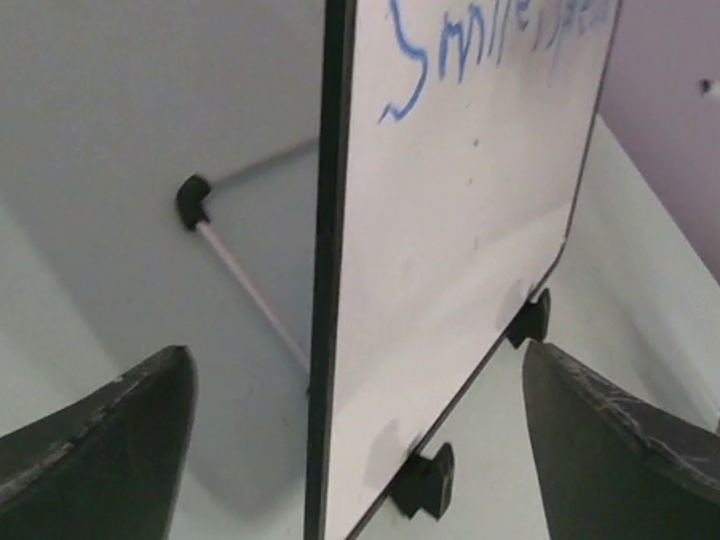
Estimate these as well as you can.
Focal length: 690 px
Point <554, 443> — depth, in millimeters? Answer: 123 mm
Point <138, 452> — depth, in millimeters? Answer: 111 mm
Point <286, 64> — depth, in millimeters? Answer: 399 mm
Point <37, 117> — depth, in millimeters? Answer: 269 mm
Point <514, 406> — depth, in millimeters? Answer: 381 mm
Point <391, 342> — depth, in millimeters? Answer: 224 mm
